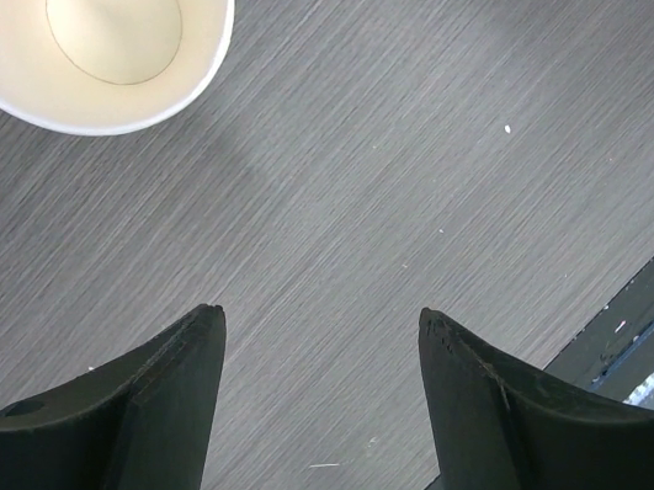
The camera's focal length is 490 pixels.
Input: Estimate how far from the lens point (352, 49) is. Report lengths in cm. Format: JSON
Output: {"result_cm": 27.8}
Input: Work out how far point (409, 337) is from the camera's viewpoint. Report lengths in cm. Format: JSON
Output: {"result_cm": 35.4}
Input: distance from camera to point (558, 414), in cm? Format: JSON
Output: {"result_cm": 6.3}
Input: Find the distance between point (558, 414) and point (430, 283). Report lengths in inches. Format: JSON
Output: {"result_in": 11.2}
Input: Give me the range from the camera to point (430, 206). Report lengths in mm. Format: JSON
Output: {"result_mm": 324}
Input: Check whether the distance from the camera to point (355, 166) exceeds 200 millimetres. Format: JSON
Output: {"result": true}
